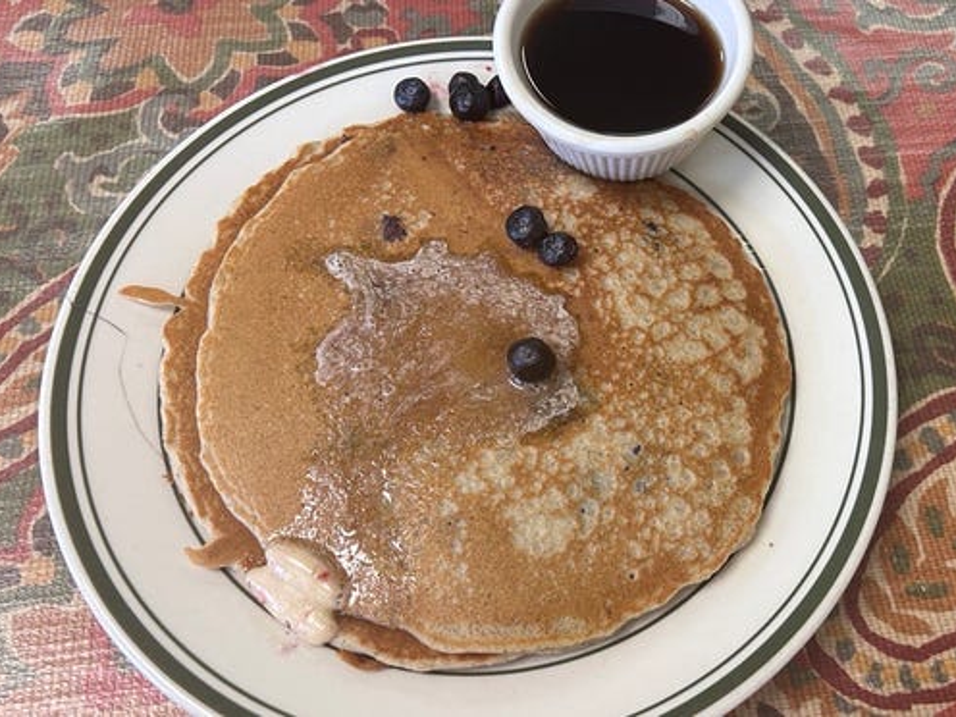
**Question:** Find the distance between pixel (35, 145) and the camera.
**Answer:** About 461 mm.

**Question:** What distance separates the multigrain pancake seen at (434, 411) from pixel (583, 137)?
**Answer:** About 102 mm.

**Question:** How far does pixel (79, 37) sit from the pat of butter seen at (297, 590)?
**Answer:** About 261 mm.

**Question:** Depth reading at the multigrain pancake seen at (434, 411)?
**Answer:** About 387 mm.

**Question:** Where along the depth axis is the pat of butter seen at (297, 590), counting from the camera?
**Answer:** About 368 mm.

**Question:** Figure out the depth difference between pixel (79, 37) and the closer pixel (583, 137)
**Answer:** About 88 mm.

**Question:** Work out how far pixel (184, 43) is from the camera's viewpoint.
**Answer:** About 487 mm.

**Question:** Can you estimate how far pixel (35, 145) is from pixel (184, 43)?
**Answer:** About 70 mm.

